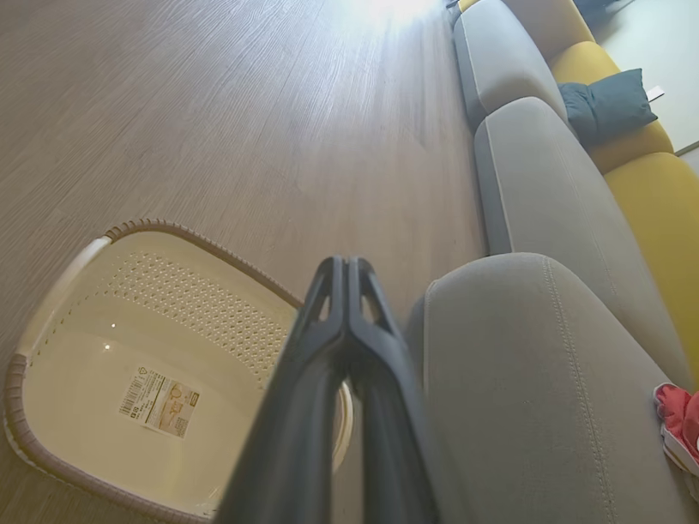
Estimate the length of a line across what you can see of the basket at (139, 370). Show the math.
Actual span ≈ 22.5 cm
Edge pixels: (90, 491), (196, 235)
Apparent span = sqrt((196 - 90)^2 + (491 - 235)^2) = 277 px
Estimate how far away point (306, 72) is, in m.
1.061
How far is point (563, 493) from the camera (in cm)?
43.5
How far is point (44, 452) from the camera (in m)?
0.271
